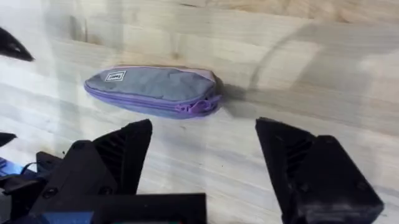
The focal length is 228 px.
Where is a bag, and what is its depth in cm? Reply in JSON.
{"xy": [152, 90], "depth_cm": 32.6}
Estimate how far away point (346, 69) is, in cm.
31.7
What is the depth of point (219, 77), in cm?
38.1
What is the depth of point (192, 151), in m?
0.429
